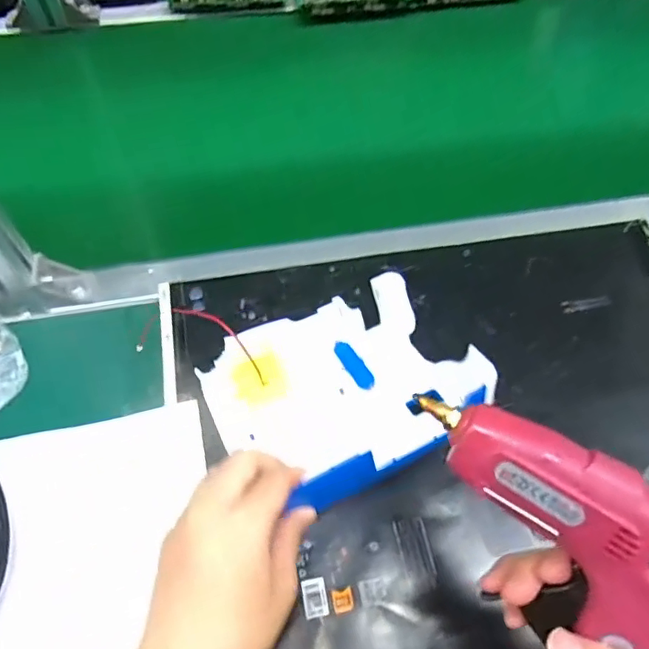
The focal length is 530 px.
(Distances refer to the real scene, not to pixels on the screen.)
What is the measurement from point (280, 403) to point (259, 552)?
0.473 feet

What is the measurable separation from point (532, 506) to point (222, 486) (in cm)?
16.4

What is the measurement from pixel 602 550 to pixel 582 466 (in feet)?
0.120

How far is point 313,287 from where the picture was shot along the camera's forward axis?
0.499 metres

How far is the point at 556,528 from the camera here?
0.240m

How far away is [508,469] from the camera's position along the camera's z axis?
0.244 metres

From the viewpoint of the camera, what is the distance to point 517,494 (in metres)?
0.244

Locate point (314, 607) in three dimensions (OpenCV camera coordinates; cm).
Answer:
(-0.7, 19.8, 36.9)

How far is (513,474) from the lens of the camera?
0.796 ft

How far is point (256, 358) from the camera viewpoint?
1.344 ft

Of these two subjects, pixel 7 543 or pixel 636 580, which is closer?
pixel 636 580

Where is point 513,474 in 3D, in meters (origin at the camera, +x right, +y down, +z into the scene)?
(0.087, 0.069, 0.243)

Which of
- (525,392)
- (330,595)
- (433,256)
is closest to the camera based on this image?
(330,595)

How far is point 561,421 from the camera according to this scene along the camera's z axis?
449mm

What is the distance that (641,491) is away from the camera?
0.741ft

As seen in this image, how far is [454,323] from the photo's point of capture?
485 millimetres

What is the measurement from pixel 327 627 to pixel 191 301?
0.285 m

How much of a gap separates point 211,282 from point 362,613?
303 mm

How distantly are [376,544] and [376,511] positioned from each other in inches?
0.89

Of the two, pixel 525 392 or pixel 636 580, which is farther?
pixel 525 392

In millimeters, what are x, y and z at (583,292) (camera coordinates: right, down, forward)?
(246, -31, 502)

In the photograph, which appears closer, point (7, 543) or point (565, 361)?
point (7, 543)

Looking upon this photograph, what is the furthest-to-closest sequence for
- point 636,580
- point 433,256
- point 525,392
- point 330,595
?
point 433,256, point 525,392, point 330,595, point 636,580
